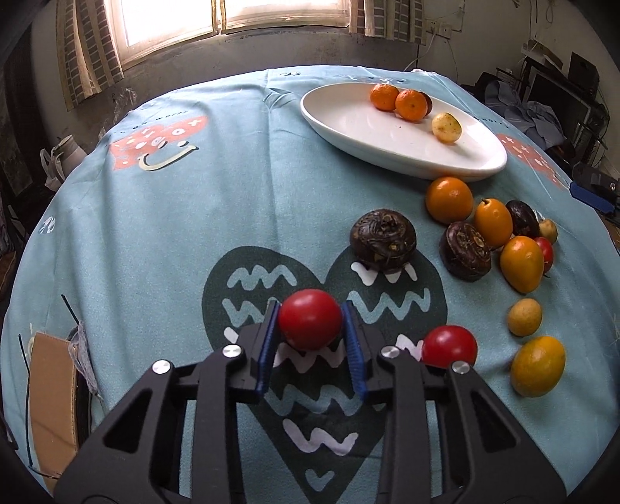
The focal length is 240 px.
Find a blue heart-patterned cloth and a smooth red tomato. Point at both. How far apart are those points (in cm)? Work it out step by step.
Blue heart-patterned cloth: pixel (174, 217), depth ≈ 16.3 cm
Smooth red tomato: pixel (310, 324), depth ≈ 10.0 cm
Offset across the image ≈ 11.9 cm
Depth offset = 16.3 - 10.0 = 6.3 cm
Straight-line distance = √(offset across the image² + depth offset²) = √(11.9² + 6.3²) = 13.5 cm
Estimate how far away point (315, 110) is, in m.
0.245
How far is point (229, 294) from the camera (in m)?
0.128
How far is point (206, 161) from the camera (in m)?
0.208
